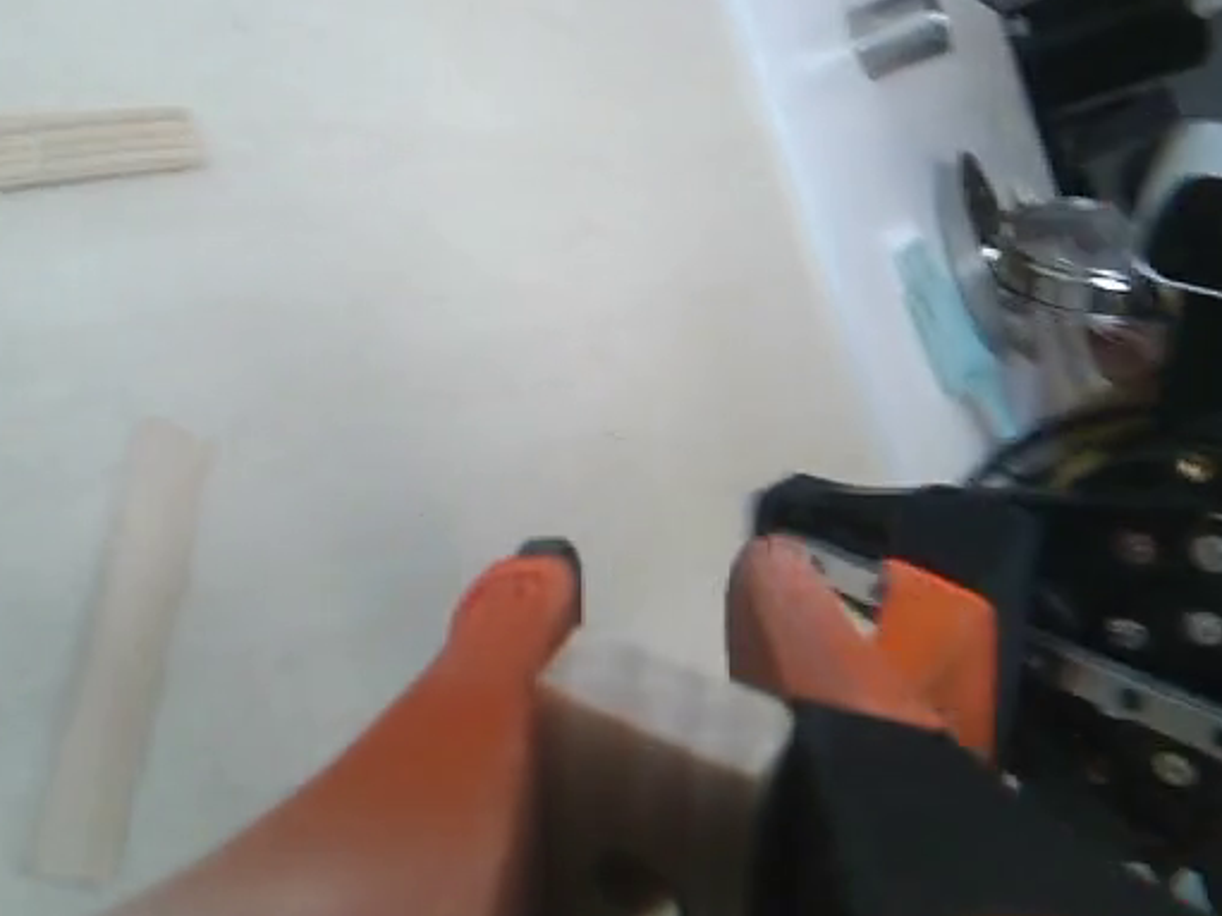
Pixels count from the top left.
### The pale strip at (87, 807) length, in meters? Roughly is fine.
0.11 m

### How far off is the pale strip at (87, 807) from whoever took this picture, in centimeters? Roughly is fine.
26 cm

